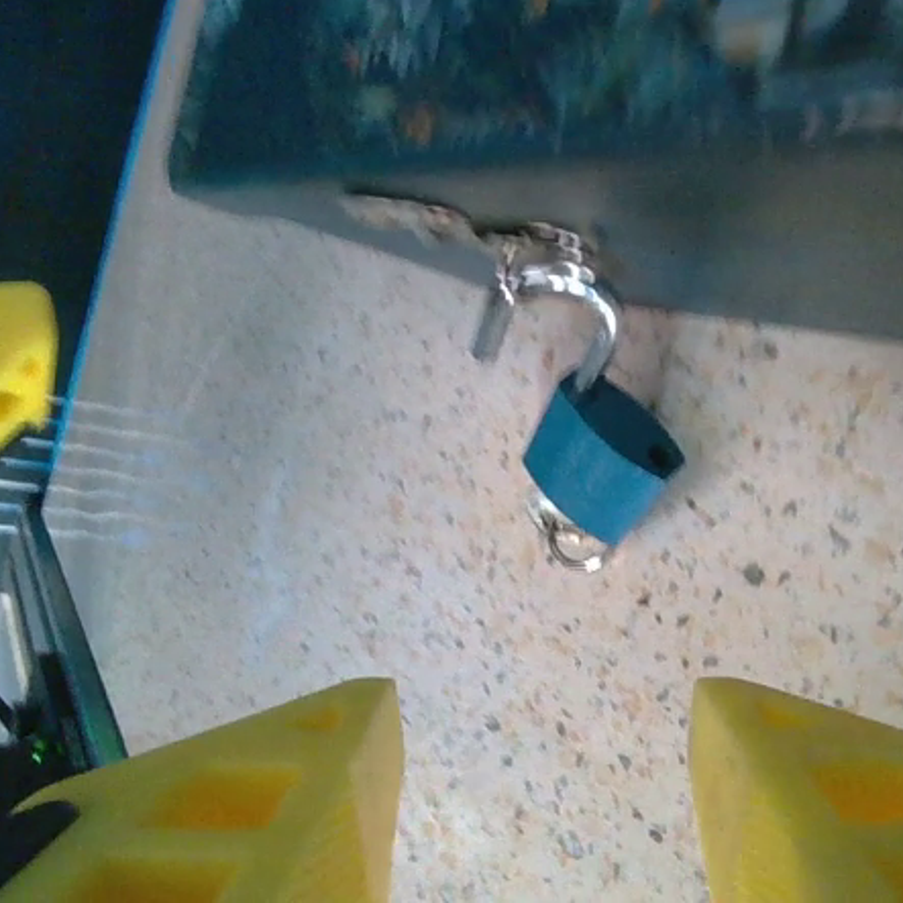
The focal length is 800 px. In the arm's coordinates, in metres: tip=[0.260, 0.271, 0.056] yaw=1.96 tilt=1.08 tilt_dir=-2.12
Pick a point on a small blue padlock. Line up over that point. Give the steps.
Small blue padlock: at (600, 459)
Spot straight below the gripper: (762, 711)
Offset right in the image ≈ -0.010 m
Offset up in the image ≈ 0.038 m
Image right, in the arm's axes = (cos(yaw), sin(yaw)) = (cos(1.96), sin(1.96)) = (-0.379, 0.925)
Image up, in the arm's axes = (-sin(yaw), cos(yaw)) = (-0.925, -0.379)
Move = offset right · image right + offset up · image up = -0.010 · (-0.379, 0.925) + 0.038 · (-0.925, -0.379) = (-0.031, -0.024) m
Goal = tip + move = (0.260, 0.271) + (-0.031, -0.024) = (0.229, 0.247) m
Distance to move = √((-0.031)² + (-0.024)²) = 0.039 m
Already lined up (within 0.02 m)? 0.039 ≥ 0.02, so no
